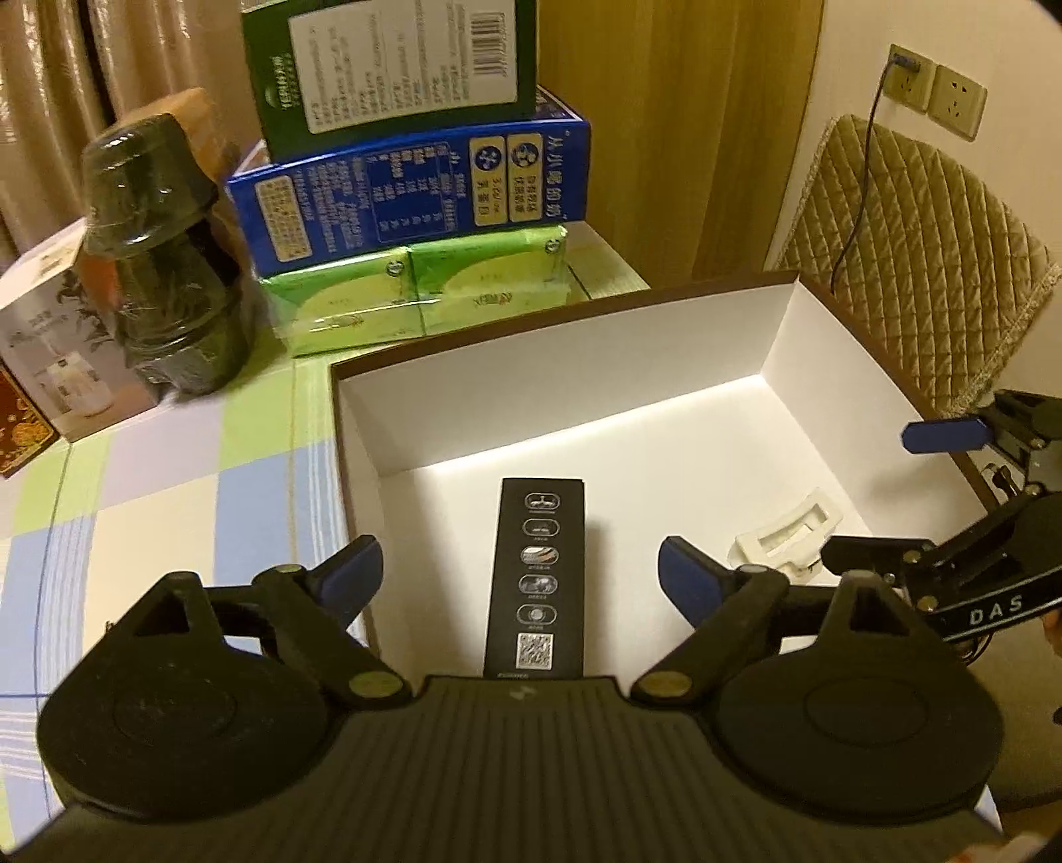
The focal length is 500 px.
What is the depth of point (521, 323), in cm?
28.4
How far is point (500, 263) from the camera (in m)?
0.39
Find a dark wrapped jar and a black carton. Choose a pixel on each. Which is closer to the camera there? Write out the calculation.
Dark wrapped jar: pixel (166, 265), depth ~ 30.4 cm
Black carton: pixel (537, 570), depth ~ 22.3 cm
Depths: 22.3 < 30.4
Closer: black carton
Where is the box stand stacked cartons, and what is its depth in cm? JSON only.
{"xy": [412, 193], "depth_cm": 33.7}
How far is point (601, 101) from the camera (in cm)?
51.1
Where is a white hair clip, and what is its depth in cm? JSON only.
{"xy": [786, 531], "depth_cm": 28.6}
